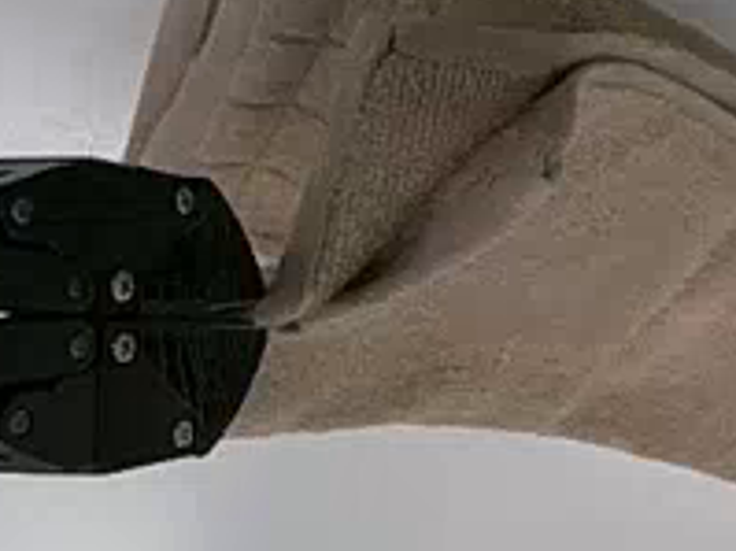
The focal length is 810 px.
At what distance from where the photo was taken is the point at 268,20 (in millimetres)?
289

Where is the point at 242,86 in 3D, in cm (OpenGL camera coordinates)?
(-4.3, 6.7, -30.6)

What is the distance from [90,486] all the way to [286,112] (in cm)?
30.4

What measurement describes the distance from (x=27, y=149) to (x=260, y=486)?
241mm

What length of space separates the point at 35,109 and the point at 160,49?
6.3 cm

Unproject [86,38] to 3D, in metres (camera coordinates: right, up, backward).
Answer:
(-0.096, 0.083, -0.311)

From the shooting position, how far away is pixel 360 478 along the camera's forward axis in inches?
19.04

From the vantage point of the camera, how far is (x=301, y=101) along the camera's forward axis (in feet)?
1.016

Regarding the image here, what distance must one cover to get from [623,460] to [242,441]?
21.8 cm

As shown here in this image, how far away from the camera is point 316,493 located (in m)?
0.501

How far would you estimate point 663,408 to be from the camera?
1.244 ft

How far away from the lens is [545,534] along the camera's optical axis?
20.11 inches

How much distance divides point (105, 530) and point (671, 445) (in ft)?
1.200

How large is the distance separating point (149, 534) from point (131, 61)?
0.344m

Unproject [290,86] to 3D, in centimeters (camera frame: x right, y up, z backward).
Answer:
(-2.6, 6.8, -30.6)

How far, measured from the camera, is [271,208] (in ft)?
1.088

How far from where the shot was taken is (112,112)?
33.1cm

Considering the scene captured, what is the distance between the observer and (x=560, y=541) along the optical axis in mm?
514
